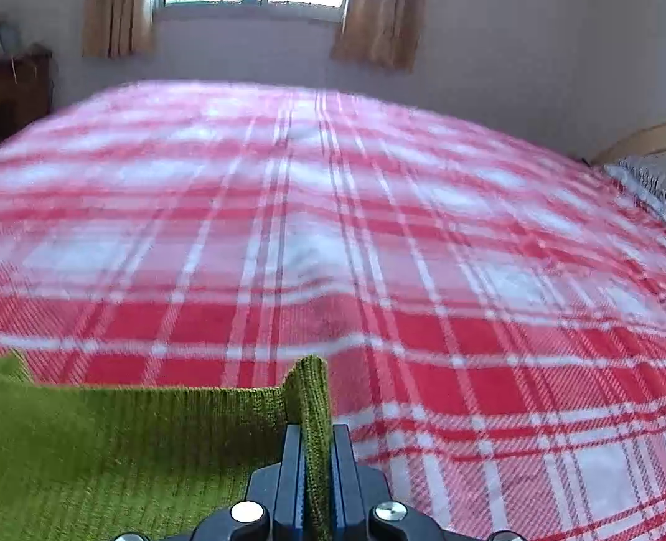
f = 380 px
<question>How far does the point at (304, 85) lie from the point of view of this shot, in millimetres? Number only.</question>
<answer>1718</answer>
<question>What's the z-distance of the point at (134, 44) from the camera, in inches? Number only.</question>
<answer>56.0</answer>
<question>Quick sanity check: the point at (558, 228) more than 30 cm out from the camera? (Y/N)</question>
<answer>Y</answer>
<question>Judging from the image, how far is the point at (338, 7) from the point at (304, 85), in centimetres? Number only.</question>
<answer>45.3</answer>
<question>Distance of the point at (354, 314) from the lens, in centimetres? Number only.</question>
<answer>19.8</answer>
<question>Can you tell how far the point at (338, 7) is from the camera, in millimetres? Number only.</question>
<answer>1530</answer>
